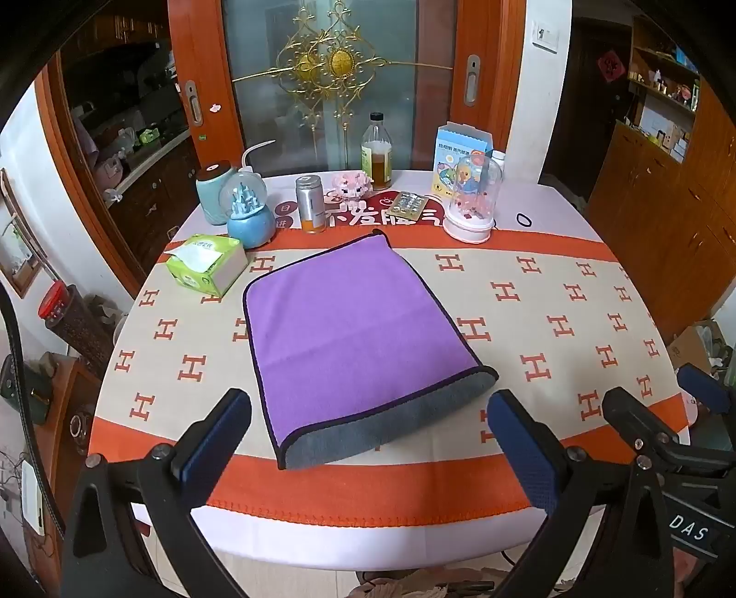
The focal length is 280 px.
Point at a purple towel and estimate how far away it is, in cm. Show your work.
Location: (341, 322)
Edges: (257, 384), (448, 313)
Apparent span = sqrt((448 - 257)^2 + (384 - 313)^2) = 204 px
Physical span: about 29.3 cm
Depth = focal length * physical span / apparent span = 280 * 29.3 / 204 = 40.2 cm
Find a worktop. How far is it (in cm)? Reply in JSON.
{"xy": [552, 322], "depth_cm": 41.3}
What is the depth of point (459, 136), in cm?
51.7
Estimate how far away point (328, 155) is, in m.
0.773
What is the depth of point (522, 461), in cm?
8.0
